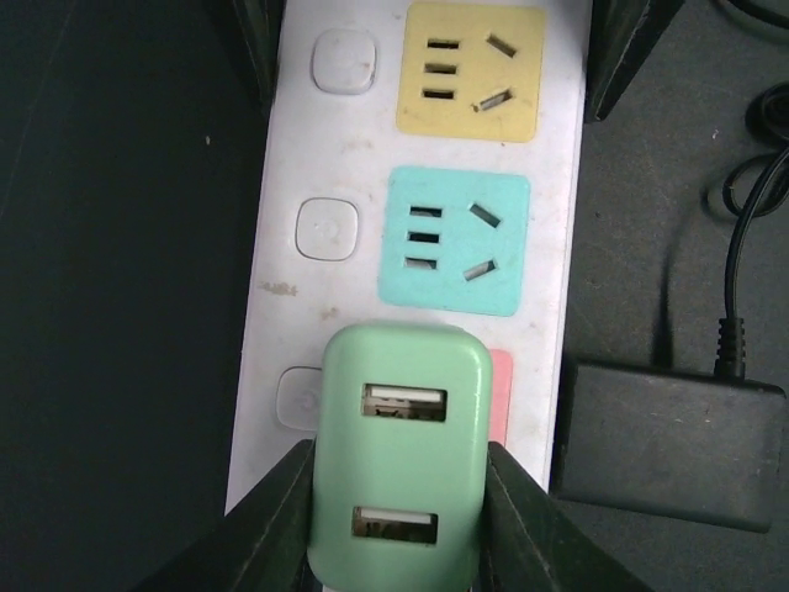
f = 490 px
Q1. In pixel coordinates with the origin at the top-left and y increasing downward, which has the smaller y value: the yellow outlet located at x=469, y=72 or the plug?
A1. the yellow outlet

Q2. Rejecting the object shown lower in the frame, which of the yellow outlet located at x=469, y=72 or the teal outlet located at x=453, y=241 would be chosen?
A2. the yellow outlet

